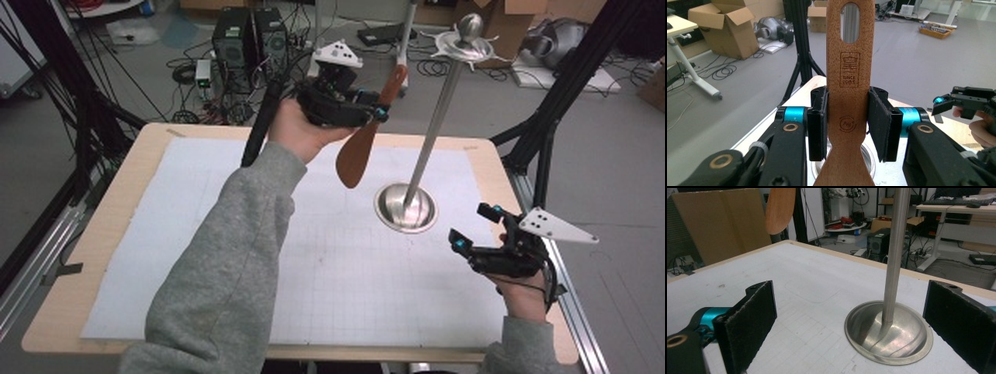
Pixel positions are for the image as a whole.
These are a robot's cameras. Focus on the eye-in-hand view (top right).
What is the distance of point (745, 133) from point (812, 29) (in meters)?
1.89

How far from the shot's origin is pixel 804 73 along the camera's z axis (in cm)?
143.9

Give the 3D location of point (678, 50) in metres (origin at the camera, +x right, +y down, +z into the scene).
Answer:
(-1.246, -0.340, 1.363)

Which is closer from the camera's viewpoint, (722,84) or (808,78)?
(808,78)

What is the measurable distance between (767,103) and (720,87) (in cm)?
55.3

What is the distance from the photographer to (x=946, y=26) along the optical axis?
2.61 metres

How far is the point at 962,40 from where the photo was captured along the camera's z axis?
7.838ft

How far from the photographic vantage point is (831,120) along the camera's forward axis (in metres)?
0.10

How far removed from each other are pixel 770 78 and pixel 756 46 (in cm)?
64.5

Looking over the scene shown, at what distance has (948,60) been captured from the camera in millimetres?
1948

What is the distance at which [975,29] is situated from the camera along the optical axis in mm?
2676

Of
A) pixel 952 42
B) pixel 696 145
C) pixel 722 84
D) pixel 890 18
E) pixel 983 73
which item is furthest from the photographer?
pixel 890 18

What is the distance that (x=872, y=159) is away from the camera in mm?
397

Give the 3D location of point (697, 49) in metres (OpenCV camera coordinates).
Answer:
(-1.632, -0.519, 2.041)

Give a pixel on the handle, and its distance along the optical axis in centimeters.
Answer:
(849,78), 9.3 centimeters

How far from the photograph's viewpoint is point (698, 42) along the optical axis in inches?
79.55

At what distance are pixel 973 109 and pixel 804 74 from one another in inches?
50.09

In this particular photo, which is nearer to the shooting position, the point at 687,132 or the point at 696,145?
the point at 696,145
